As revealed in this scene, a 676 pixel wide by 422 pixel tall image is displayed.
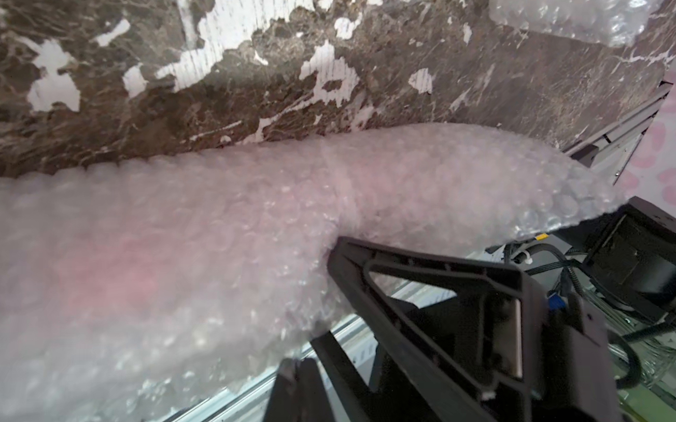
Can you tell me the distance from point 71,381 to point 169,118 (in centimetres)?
8.5

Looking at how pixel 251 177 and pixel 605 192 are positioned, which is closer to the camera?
pixel 251 177

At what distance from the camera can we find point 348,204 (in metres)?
0.140

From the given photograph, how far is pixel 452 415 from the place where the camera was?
12.5 cm

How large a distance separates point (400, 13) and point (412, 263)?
0.377ft

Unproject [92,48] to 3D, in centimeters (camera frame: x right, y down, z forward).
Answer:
(-7.9, -4.9, 9.9)

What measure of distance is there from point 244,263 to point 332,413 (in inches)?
2.11

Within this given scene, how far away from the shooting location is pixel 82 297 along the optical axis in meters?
0.089

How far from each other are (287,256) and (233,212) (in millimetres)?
24

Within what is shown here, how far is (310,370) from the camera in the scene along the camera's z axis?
3.56 inches

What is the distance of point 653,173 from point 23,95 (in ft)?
2.748

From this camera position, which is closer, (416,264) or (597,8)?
(416,264)

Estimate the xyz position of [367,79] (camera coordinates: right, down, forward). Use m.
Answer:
(0.015, -0.065, 0.181)

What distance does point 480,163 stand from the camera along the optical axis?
0.170m

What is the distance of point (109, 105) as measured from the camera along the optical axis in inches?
4.37

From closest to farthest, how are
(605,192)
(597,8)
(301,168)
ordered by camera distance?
(301,168)
(597,8)
(605,192)

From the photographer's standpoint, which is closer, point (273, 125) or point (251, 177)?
point (251, 177)

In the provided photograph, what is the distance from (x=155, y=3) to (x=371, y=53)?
0.341 feet

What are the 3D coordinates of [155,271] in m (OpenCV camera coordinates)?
(-0.055, 0.017, 0.100)

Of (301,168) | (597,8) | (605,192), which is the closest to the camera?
(301,168)

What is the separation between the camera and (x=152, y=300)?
9.8cm

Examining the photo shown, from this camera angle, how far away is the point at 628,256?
0.367 meters

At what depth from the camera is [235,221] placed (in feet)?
0.387
